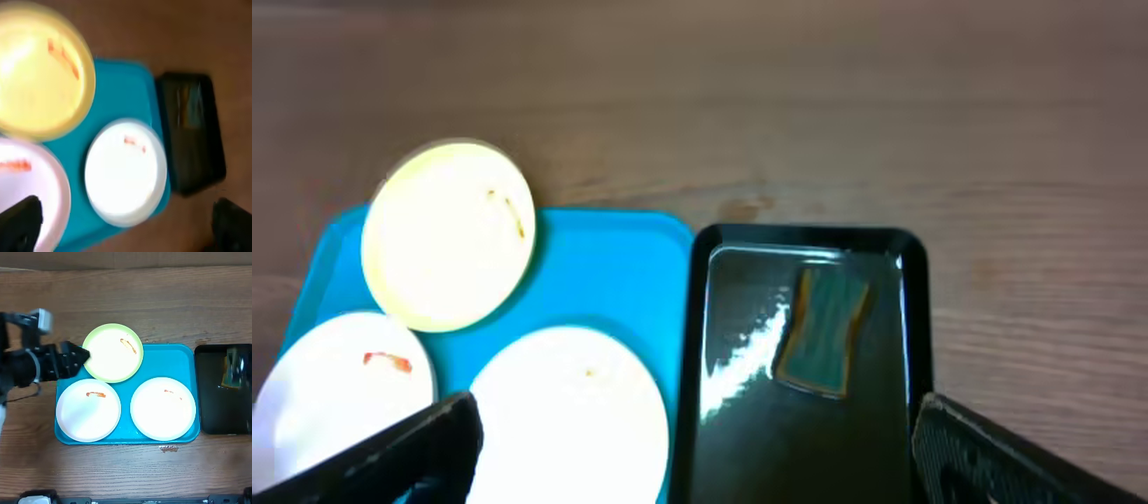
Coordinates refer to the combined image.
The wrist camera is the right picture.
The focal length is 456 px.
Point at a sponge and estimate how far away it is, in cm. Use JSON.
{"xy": [822, 329], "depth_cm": 37.0}
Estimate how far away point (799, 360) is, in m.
0.368
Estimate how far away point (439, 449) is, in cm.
8.1
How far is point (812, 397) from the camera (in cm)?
36.5
